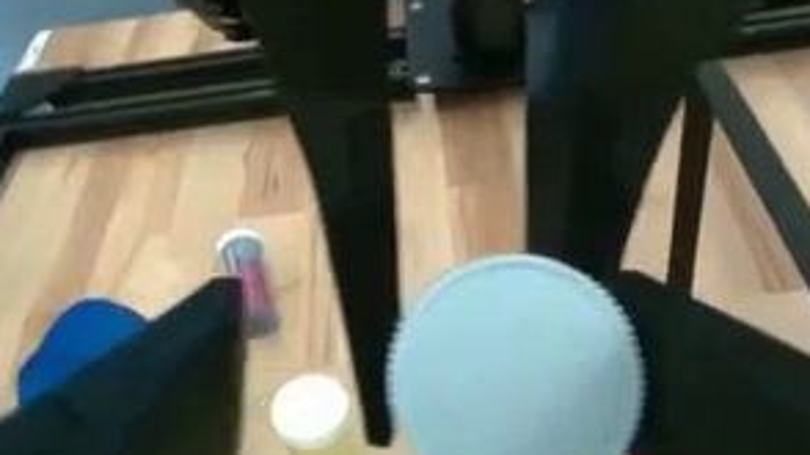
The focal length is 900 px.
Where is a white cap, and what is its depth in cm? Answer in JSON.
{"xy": [309, 409], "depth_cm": 30.3}
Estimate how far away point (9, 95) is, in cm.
69.2
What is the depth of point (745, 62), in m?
0.61
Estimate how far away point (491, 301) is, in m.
0.09
